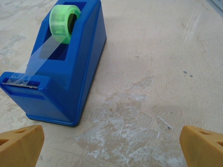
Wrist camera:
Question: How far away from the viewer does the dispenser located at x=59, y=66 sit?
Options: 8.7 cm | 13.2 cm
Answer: 13.2 cm

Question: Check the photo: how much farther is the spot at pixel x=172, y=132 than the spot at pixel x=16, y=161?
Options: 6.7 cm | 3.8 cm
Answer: 6.7 cm

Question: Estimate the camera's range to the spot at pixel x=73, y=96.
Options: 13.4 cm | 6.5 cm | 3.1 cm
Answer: 13.4 cm

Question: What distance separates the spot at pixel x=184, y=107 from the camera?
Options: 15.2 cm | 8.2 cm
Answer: 15.2 cm

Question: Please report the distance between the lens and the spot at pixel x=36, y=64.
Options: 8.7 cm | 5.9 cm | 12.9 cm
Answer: 12.9 cm

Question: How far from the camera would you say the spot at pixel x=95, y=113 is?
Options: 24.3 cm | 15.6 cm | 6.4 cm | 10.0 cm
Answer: 15.6 cm

